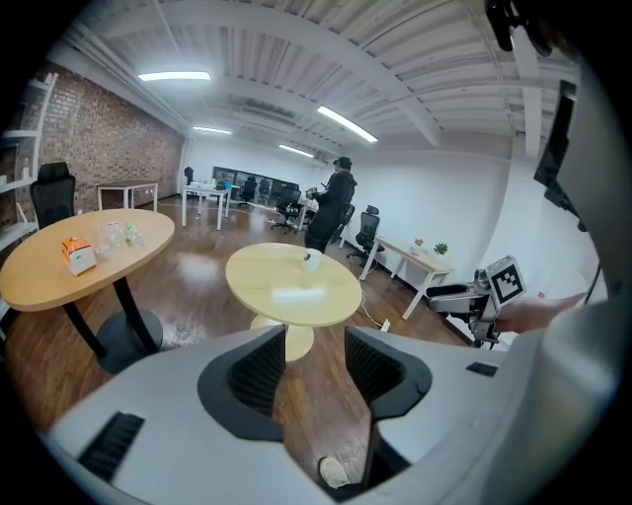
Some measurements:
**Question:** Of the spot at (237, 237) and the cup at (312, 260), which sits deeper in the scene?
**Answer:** the spot at (237, 237)

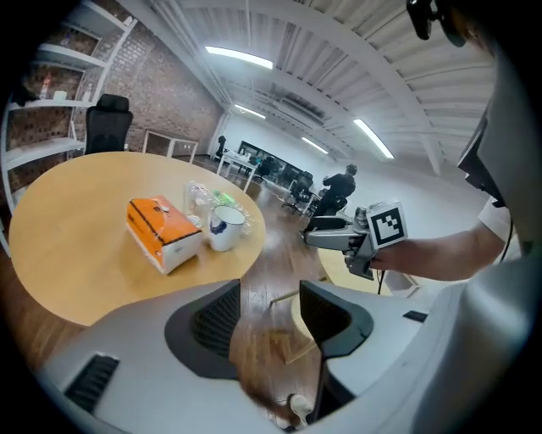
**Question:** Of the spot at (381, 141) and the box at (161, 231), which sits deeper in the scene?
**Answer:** the spot at (381, 141)

